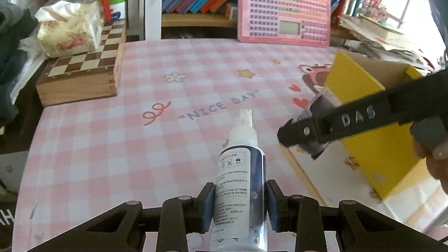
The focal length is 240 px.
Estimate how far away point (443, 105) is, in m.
0.109
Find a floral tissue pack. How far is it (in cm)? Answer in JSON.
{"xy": [69, 27], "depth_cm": 30.3}
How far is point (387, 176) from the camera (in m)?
0.283
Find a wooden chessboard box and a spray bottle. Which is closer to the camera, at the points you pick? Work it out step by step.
Wooden chessboard box: pixel (82, 68), depth: about 31.8 cm
Spray bottle: pixel (242, 174), depth: about 13.3 cm
Depths: 13.3 < 31.8
Closer: spray bottle
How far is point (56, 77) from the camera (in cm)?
29.5
